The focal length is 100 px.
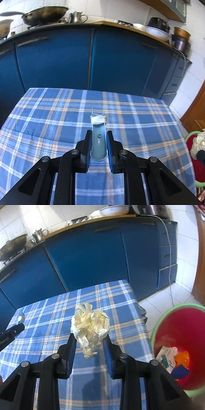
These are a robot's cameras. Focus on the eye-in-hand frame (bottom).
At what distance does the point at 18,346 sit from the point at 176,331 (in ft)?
1.812

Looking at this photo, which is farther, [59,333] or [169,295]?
[169,295]

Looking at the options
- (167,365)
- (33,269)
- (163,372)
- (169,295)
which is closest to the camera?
(163,372)

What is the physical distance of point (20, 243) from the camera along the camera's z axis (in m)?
0.465

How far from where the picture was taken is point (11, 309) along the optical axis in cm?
50.6

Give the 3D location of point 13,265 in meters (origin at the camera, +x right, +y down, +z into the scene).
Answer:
(-0.485, -0.245, 0.383)

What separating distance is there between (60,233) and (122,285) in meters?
0.423

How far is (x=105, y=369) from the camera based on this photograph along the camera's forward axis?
16.5cm

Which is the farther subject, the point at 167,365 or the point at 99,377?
the point at 167,365

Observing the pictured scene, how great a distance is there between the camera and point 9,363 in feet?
0.638

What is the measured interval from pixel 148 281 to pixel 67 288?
0.737 meters

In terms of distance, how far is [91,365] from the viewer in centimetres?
17.6

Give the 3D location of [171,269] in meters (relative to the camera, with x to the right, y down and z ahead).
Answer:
(0.794, -0.431, 0.933)

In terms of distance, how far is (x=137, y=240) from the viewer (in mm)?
612

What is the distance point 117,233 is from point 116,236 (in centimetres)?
2.7

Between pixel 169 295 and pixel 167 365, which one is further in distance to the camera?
pixel 169 295

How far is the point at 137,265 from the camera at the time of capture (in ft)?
2.445

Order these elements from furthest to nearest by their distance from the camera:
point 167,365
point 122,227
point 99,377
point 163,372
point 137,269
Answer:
point 137,269
point 122,227
point 167,365
point 99,377
point 163,372

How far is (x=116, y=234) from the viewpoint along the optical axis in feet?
1.751

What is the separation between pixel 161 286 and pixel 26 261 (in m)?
1.244

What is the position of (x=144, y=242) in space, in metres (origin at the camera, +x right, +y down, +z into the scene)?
(0.347, -0.500, 0.642)

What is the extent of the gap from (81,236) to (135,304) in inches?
18.88

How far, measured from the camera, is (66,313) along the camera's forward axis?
0.301 m
